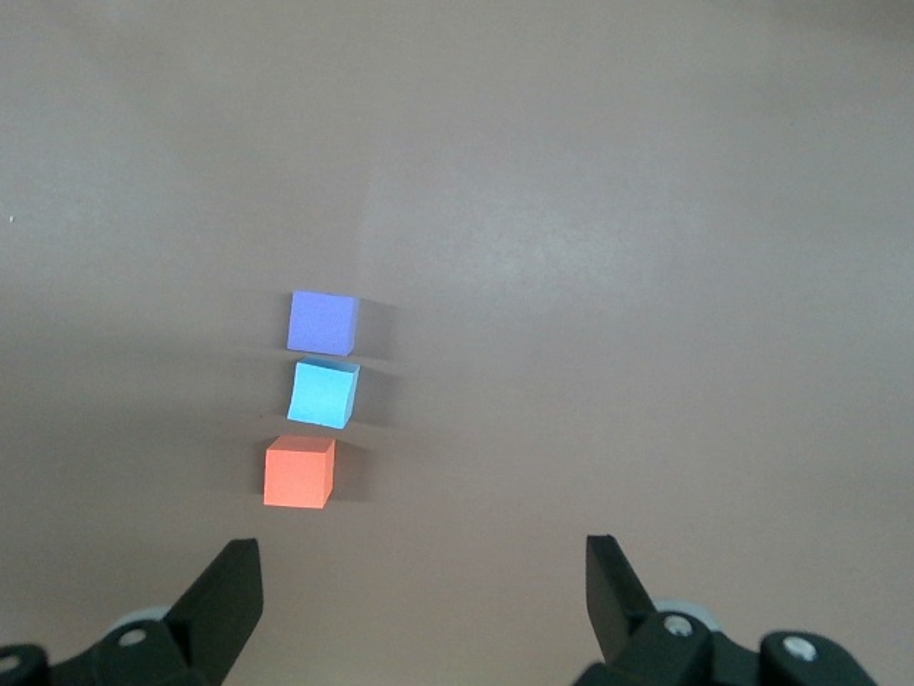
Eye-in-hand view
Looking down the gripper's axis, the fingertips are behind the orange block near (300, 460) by 0.403 m.
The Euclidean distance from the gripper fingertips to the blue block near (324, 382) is 0.425 m.
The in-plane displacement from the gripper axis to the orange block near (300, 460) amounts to 0.152 m to the left and 0.108 m down.
